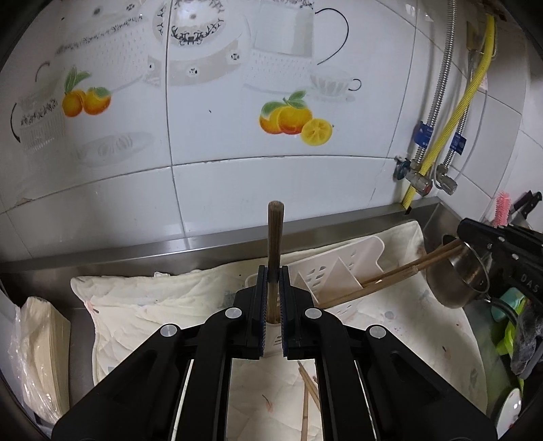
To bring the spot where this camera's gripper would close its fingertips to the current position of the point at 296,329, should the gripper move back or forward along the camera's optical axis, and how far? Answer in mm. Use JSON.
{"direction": "back", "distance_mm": 58}

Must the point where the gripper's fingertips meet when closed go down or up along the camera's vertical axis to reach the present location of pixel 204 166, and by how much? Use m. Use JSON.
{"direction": "up", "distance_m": 0.095}

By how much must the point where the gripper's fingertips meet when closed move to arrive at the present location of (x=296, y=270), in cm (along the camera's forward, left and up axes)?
(11.0, -2.8, -2.5)

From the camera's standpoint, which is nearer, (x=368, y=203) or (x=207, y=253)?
(x=207, y=253)

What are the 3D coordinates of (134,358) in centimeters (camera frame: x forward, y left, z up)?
(4.7, 4.7, -4.7)

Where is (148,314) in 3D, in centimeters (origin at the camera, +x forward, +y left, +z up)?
(26.1, 19.5, -14.9)

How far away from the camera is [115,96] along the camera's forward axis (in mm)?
134

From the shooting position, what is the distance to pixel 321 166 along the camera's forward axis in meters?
0.283

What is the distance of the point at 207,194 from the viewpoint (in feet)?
0.819

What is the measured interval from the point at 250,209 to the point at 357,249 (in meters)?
0.159

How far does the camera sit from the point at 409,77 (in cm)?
21.9

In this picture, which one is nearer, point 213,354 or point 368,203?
point 213,354

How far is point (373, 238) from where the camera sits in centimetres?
27.0

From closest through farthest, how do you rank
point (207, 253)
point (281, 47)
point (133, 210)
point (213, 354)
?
1. point (213, 354)
2. point (281, 47)
3. point (133, 210)
4. point (207, 253)

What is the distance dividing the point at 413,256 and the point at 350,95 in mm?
426

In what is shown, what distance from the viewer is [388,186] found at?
36.9cm

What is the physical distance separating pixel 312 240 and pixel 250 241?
0.107m

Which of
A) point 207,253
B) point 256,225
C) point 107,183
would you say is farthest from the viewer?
point 256,225

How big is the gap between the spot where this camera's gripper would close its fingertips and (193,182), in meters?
0.159

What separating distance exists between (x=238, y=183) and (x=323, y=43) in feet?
0.665

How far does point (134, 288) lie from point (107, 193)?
0.133 m

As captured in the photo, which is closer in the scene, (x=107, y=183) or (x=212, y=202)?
(x=107, y=183)

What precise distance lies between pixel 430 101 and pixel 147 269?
549 mm

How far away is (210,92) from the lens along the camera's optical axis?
17.3 centimetres

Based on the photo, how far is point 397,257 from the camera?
431mm

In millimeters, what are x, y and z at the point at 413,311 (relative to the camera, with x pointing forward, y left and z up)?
(323, -282, -187)

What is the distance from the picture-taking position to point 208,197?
25.4 cm
